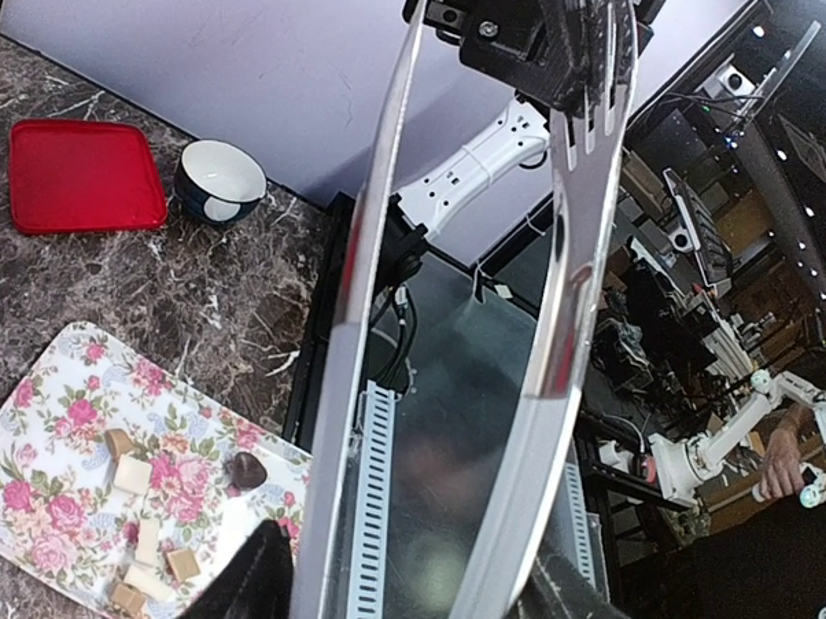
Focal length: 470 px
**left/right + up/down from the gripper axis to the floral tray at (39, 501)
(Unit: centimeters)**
left by 26.2 and down by 16.2

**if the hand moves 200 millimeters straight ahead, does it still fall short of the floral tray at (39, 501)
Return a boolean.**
false

